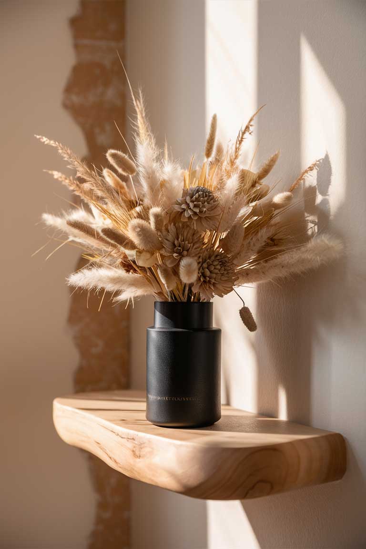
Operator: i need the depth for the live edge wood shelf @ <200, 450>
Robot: 100.3 centimetres
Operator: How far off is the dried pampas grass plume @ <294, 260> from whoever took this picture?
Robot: 108.6 centimetres
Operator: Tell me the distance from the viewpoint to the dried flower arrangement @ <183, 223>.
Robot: 109.2 centimetres
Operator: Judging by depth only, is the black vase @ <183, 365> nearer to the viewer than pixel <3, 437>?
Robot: Yes
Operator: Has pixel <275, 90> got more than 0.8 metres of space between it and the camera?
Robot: Yes
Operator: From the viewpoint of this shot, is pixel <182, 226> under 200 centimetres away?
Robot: Yes
